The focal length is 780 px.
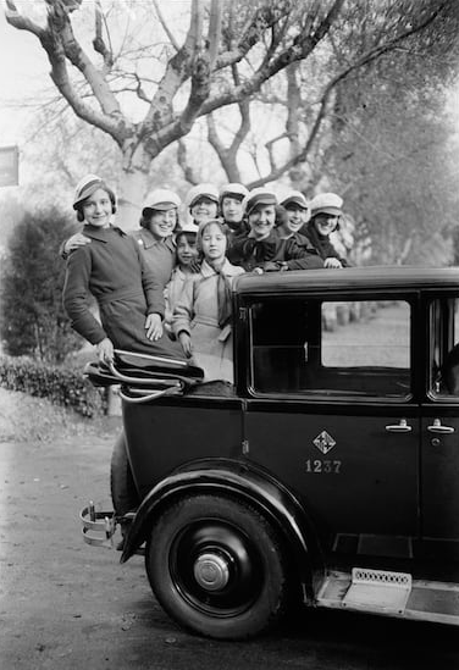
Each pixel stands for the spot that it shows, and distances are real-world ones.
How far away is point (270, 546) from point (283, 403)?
2.14 feet

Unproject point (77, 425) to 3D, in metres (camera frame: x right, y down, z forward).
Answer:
(-0.76, 0.45, 3.88)

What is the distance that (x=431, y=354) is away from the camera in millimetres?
3512

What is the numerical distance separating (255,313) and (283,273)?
0.74 ft

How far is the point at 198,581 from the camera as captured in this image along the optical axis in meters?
3.63

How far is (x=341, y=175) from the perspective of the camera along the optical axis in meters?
3.90

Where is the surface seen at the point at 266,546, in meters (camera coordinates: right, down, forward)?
(0.17, 0.96, 3.53)

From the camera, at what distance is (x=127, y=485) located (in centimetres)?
392

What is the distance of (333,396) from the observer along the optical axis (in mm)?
3599

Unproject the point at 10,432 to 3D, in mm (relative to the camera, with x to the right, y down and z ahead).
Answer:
(-1066, 475, 3779)

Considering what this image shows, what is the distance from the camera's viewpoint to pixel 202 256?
3.72m

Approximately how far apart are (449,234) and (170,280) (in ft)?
4.33

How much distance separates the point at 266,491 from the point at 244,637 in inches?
26.9

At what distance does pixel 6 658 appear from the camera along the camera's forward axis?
3.53m

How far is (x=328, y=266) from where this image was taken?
3.70 m

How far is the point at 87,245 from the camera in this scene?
3638 mm

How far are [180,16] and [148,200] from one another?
32.6 inches

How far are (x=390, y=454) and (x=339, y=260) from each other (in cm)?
94
